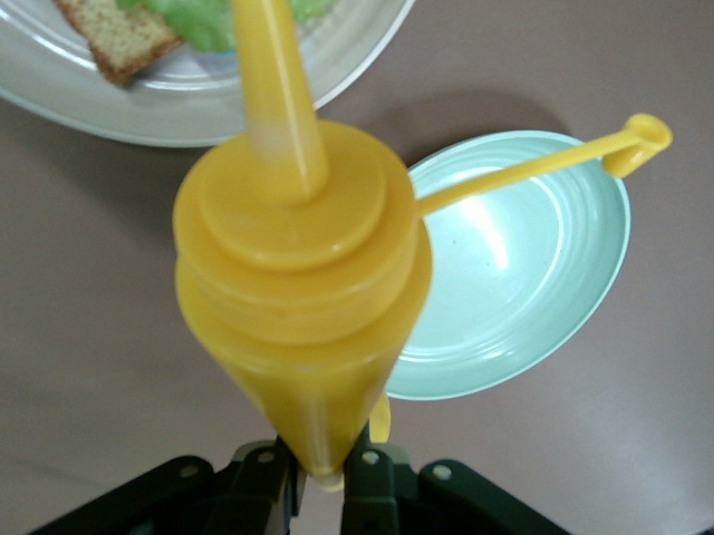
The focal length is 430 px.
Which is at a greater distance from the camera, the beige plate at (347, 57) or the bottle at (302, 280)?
The beige plate
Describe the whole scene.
A yellow squeeze bottle with a pointed nozzle and an attached cap fills the middle of the view, with black gripper fingers at its base. Behind it, on a grayish-brown surface, are an empty light teal plate and a pale plate holding bread and something leafy and green.
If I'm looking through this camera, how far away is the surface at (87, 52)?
16.1 cm
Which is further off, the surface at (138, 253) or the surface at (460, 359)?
The surface at (460, 359)
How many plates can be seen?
Two plates.
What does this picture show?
A black gripper is at the base of a yellow squeeze bottle above a table with plates on it.
